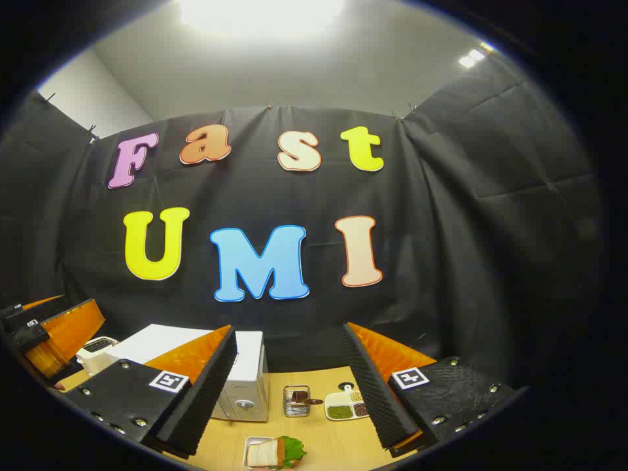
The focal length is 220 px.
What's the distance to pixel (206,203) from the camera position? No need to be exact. ~70 centimeters
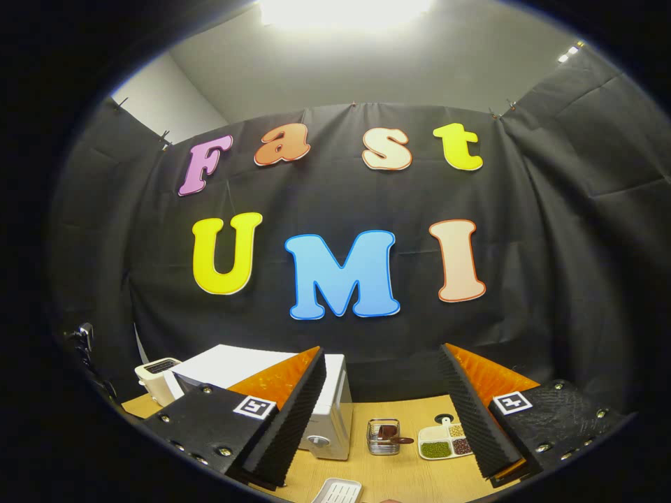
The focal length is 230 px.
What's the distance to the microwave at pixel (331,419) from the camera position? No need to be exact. ~29 centimeters
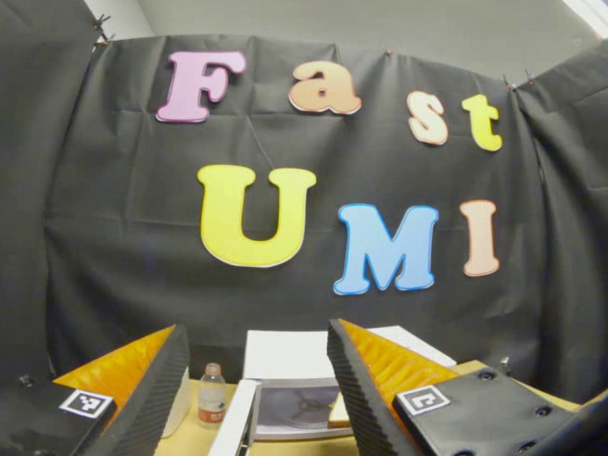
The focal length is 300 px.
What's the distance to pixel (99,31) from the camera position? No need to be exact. ~72 centimeters
